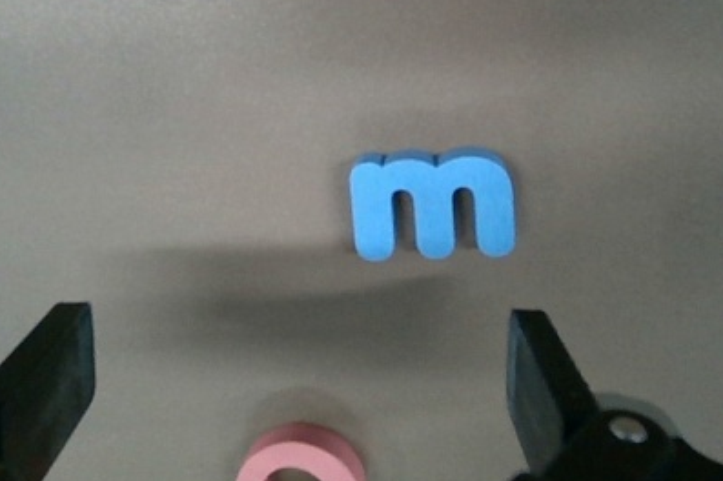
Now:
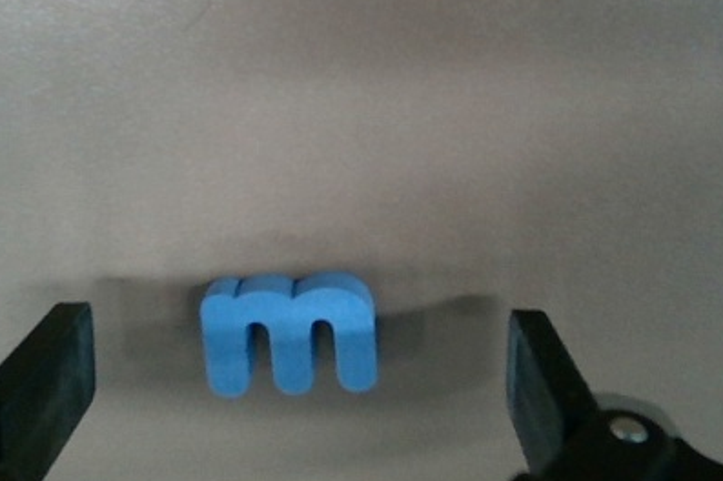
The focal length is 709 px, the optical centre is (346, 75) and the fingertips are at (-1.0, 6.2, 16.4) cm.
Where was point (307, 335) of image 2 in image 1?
[450, 201]
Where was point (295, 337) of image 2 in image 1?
[439, 204]
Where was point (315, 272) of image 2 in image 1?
[453, 148]
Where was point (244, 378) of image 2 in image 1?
[390, 242]
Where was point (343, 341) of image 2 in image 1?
[483, 208]
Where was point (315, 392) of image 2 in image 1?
[456, 257]
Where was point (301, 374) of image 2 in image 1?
[443, 239]
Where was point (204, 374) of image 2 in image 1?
[353, 243]
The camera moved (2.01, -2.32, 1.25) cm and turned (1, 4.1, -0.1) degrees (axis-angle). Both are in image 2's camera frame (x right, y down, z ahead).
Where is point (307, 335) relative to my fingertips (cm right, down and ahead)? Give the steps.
Same point in image 1: (450, 201)
Lens distortion: small
With the camera's turn undone = (450, 201) rotated by (-1, -4.1, 0.1) degrees = (399, 213)
Disparity in y = 213 - 335 = -122 px
Pixels from centre = 213 - 75 = 138 px
Depth = (focal length · move down - pixels from centre · move ahead) / disparity = (709 · (-2.32) - 138 · 1.25) / (-122) = (-1644.88 - 172.5) / (-122) = -1817.38 / (-122) = 14.9 cm
Right of the camera = (x - centre x) · depth / focal length = (307 - 346) · 14.9 / 709 = -0.8 cm
Down from the camera = (y - centre y) · depth / focal length = (335 - 75) · 14.9 / 709 = 5.5 cm
From the fingertips = (right, down, depth) - fingertips = (-0.8, 5.5, 14.9) - (-1.0, 6.2, 16.4) = (0.2, -0.7, -1.5) cm
If I closed now, would that point be between the fingertips? yes
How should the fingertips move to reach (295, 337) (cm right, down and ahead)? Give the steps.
Same point in image 1: (439, 204)
Lens distortion: small
With the camera's turn undone = (439, 204) rotated by (-1, -4.1, 0.1) degrees = (388, 216)
Disparity in y = 216 - 337 = -121 px
Pixels from centre = 216 - 75 = 141 px
Depth = (focal length · move down - pixels from centre · move ahead) / disparity = (709 · (-2.32) - 141 · 1.25) / (-121) = (-1644.88 - 176.25) / (-121) = -1821.13 / (-121) = 15.1 cm
Right of the camera = (x - centre x) · depth / focal length = (295 - 346) · 15.1 / 709 = -1.1 cm
Down from the camera = (y - centre y) · depth / focal length = (337 - 75) · 15.1 / 709 = 5.6 cm
From the fingertips = (right, down, depth) - fingertips = (-1.1, 5.6, 15.1) - (-1.0, 6.2, 16.4) = (-0.1, -0.6, -1.3) cm
If I closed now, would that point be between the fingertips? yes
